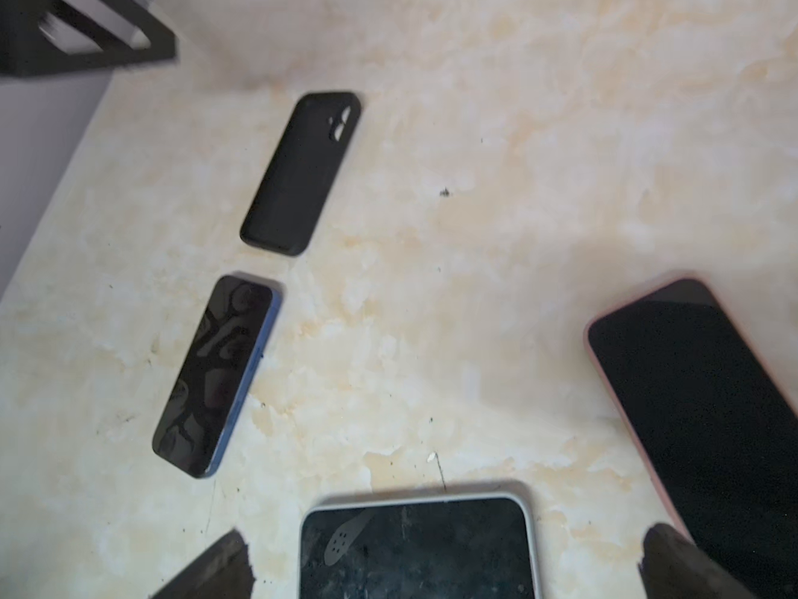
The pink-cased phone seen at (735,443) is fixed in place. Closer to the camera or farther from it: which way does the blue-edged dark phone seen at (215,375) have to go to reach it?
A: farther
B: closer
B: closer
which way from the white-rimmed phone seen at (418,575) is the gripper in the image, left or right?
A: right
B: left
A: right
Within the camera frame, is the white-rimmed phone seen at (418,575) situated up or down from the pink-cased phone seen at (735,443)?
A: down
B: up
A: down
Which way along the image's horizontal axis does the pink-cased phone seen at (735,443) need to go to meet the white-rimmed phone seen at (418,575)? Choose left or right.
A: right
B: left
B: left
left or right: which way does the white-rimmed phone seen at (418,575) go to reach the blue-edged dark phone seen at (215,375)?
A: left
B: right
A: left
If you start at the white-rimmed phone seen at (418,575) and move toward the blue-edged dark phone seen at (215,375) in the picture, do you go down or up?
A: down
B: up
B: up
